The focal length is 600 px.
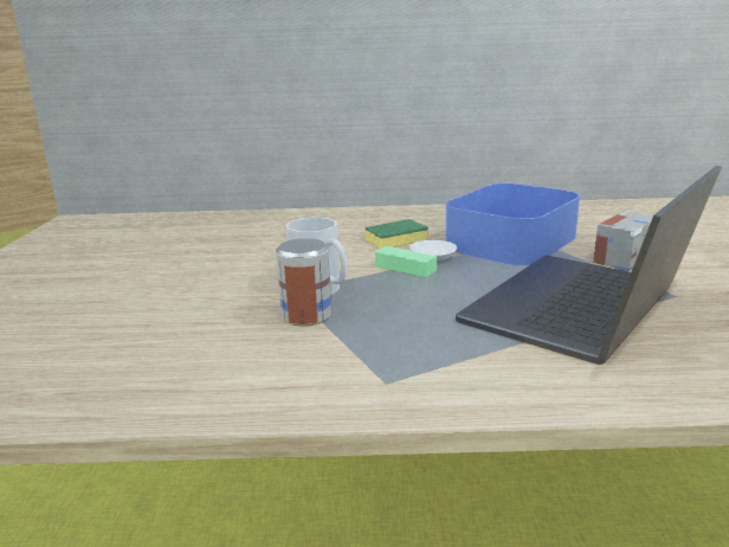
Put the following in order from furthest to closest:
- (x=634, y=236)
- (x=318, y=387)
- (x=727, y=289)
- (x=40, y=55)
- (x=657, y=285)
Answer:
(x=40, y=55) > (x=634, y=236) > (x=727, y=289) > (x=657, y=285) > (x=318, y=387)

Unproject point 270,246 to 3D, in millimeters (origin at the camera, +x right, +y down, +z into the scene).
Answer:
(-187, -53, 1191)

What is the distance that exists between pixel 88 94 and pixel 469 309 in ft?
3.441

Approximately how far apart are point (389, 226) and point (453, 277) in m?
0.236

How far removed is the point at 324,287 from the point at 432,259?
0.248 metres

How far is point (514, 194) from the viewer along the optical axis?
1.277 meters

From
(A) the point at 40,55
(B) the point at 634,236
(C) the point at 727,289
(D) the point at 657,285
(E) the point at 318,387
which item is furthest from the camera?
(A) the point at 40,55

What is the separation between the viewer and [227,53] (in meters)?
1.349

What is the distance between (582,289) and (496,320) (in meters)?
0.180

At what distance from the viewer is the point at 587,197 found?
1473 millimetres

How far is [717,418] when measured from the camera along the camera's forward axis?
627 millimetres

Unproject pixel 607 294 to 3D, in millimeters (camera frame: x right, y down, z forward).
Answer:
(365, 31, 899)

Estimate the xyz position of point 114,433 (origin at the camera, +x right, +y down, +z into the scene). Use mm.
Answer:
(-263, 169, 632)

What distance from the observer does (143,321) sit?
88.6 centimetres

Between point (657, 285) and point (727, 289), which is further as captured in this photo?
point (727, 289)

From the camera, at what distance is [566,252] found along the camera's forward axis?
1.111 meters

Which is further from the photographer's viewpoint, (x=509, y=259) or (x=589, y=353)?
(x=509, y=259)

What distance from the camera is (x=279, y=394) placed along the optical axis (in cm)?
69.2

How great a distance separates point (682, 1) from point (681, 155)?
13.50 inches

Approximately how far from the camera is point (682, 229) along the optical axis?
0.793m

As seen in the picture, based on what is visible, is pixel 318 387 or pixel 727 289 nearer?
pixel 318 387

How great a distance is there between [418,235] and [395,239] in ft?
0.170

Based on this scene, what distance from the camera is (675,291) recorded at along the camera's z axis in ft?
3.057
